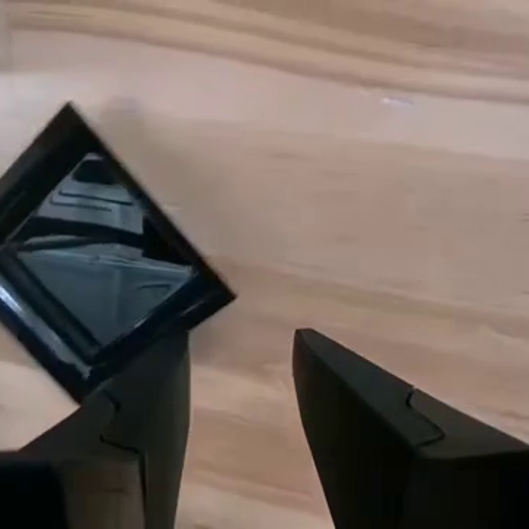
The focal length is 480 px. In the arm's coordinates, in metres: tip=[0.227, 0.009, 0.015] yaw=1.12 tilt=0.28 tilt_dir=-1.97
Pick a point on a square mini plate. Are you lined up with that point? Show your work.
Square mini plate: at (68, 252)
Where the gripper would land: (268, 294)
Gap right in the picture ≈ -0.061 m
Gap up in the picture ≈ 0.008 m
Picture right, in the arm's axes = (cos(yaw), sin(yaw)) = (cos(1.12), sin(1.12)) = (0.436, 0.900)
Picture up, in the arm's axes = (-sin(yaw), cos(yaw)) = (-0.900, 0.436)
Move = gap right * picture right + gap up * picture up = -0.061 * (0.436, 0.900) + 0.008 * (-0.900, 0.436) = (-0.034, -0.051) m
Target = tip + move = (0.227, 0.009) + (-0.034, -0.051) = (0.193, -0.042) m
Distance to move = sqrt((-0.034)^2 + (-0.051)^2) = 0.061 m
Lined up (within 0.02 m)? 0.061 >= 0.02, so no
